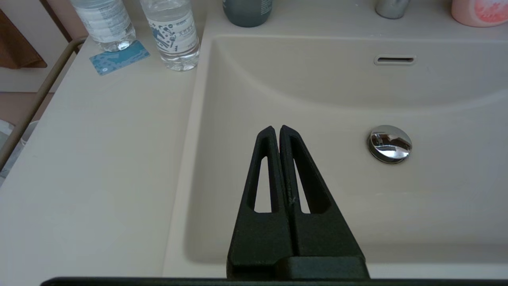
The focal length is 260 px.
The real-world width of the chrome drain plug seen at (x=390, y=144) is close to 6.9 cm.
Seen from the camera, the basin seen at (x=317, y=99) lies at a depth of 45.9 cm.
Judging by eye, the chrome drain plug seen at (x=390, y=144) is 41.7 cm from the camera.
